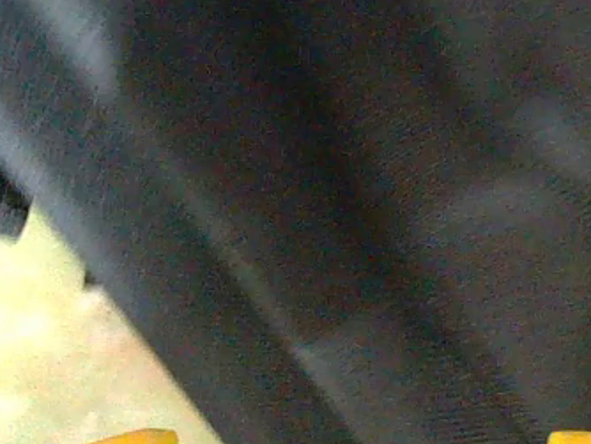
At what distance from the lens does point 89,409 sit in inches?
6.25

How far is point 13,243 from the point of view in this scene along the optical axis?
0.148 m

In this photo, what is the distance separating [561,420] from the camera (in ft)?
0.429

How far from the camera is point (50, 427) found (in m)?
0.154

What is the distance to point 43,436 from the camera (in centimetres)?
15.4
